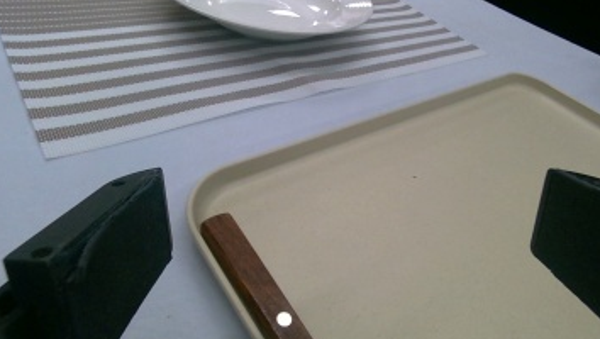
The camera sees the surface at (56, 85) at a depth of 25 cm.
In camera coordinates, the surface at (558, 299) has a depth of 19 cm.
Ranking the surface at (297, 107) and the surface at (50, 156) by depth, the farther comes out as the surface at (297, 107).
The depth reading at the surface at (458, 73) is 38 cm.
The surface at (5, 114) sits 22 cm from the camera.
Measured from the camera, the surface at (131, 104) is 25 cm away.
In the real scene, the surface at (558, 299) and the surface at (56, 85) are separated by 33 cm, point to point.
